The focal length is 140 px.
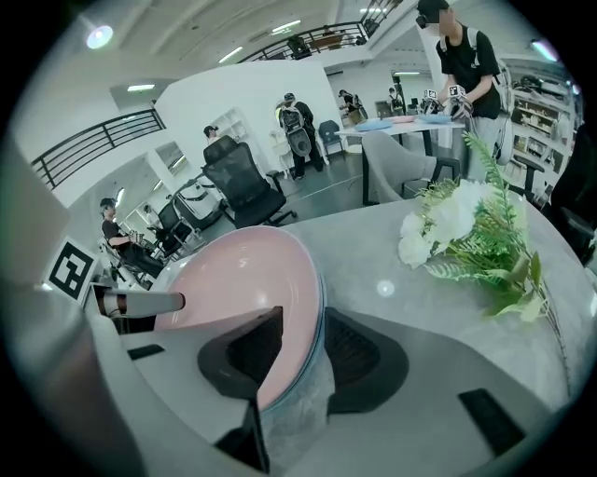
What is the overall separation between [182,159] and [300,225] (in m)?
4.513

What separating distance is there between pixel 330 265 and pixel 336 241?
4.1cm

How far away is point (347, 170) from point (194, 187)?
303.2cm

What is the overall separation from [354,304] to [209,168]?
160.7 cm

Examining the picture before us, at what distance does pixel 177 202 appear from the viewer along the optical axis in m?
2.368

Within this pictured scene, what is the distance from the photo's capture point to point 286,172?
2.974 m

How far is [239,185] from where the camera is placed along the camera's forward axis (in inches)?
52.04

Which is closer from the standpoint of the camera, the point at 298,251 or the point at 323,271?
the point at 298,251

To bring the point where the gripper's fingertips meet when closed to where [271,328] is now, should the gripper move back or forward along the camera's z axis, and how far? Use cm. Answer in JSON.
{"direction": "back", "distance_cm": 2.1}

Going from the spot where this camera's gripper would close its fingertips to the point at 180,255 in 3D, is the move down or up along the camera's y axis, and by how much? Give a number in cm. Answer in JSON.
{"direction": "down", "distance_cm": 25.3}

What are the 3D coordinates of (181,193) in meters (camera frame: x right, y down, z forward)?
(-2.488, -0.980, 2.316)

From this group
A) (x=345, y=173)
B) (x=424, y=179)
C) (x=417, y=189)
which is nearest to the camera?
(x=424, y=179)

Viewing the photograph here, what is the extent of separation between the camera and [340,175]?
6.755 feet

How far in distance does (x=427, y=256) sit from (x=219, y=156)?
64.22 inches

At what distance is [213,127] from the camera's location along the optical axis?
2304mm

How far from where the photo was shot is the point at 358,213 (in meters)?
0.230

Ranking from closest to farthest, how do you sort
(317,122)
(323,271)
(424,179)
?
(323,271) → (424,179) → (317,122)

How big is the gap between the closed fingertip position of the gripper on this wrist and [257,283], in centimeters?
8.5

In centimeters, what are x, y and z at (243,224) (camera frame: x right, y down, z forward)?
(-48.8, -13.1, 113.9)

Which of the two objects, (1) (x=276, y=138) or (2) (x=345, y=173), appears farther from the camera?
(1) (x=276, y=138)

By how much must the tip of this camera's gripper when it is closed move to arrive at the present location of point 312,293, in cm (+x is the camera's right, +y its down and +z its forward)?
(1.8, -0.3, 2.2)

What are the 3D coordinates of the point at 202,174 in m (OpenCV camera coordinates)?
(-2.411, -1.613, 2.846)

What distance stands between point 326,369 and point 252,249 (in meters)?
0.170

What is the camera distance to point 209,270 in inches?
7.42

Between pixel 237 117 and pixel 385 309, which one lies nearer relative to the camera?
pixel 385 309

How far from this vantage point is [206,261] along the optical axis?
19.0cm

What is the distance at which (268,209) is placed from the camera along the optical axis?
3.762 feet
